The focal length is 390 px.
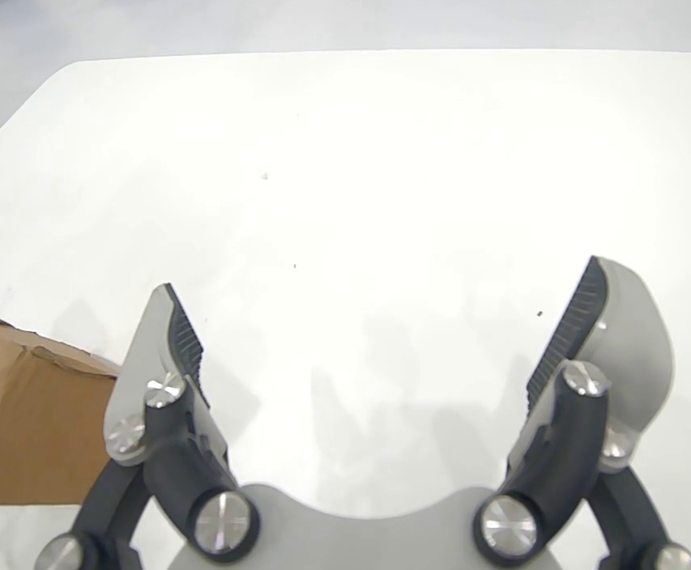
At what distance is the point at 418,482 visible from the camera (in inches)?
8.30

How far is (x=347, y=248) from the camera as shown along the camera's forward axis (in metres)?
0.293

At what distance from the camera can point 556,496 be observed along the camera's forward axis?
0.065 metres

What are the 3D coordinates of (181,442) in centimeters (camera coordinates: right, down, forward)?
(-3.2, 3.2, 8.0)

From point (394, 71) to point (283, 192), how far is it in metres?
0.169

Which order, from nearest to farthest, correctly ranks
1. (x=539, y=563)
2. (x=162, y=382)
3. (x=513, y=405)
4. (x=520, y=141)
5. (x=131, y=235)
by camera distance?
(x=539, y=563), (x=162, y=382), (x=513, y=405), (x=520, y=141), (x=131, y=235)

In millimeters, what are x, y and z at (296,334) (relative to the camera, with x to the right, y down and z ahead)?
(-30, 34, 272)

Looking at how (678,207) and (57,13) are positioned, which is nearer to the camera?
(678,207)

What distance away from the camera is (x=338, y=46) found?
1580mm

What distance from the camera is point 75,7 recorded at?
2.851m

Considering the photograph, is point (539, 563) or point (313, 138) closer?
point (539, 563)

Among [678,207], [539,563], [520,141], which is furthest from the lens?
[520,141]

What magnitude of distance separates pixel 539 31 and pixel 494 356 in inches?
60.94

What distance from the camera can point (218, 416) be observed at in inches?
10.17

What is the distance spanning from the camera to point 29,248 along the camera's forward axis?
405mm

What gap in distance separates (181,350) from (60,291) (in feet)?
1.121

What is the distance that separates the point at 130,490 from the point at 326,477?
0.162 m

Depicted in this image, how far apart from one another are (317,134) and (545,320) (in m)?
0.254

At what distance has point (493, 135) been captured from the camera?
30.3cm

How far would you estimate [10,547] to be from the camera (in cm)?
25.9

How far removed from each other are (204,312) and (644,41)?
157.7 cm

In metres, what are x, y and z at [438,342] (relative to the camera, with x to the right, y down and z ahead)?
(0.061, 0.035, 0.241)

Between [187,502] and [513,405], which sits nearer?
[187,502]
